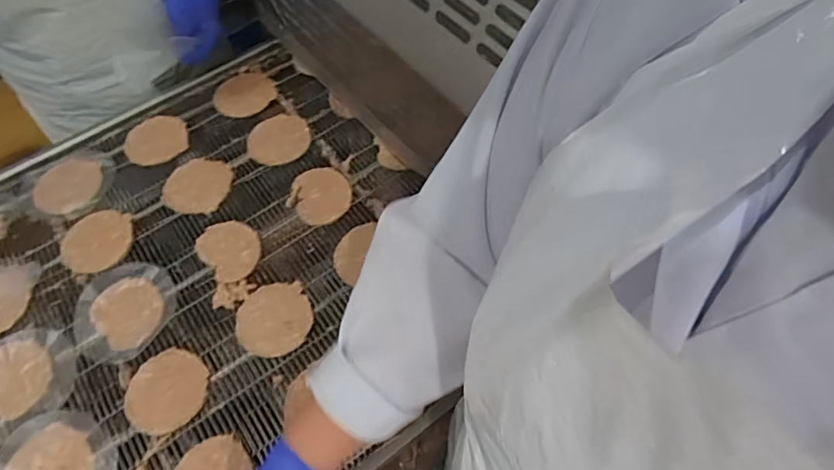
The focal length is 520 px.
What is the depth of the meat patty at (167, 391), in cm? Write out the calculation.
Edges: (167, 349), (167, 434)
Real size ≈ 9.2 cm
Size in pixels = 434 - 349 = 85 px
Depth = focal length × real size / size in pixels = 520 × 9.2 / 85 = 56.3 cm
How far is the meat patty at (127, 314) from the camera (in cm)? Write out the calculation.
Edges: (101, 335), (158, 286)
Real size ≈ 8.8 cm
Size in pixels = √((158 - 101)² + (335 - 286)²) = 75 px
Depth = focal length × real size / size in pixels = 520 × 8.8 / 75 = 61.0 cm
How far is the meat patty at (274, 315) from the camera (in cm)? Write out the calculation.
Edges: (235, 319), (314, 319)
Real size ≈ 9.1 cm
Size in pixels = 314 - 235 = 79 px
Depth = focal length × real size / size in pixels = 520 × 9.1 / 79 = 59.9 cm
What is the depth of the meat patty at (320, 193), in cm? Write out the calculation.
Edges: (288, 200), (352, 200)
Real size ≈ 8.5 cm
Size in pixels = 352 - 288 = 64 px
Depth = focal length × real size / size in pixels = 520 × 8.5 / 64 = 69.1 cm
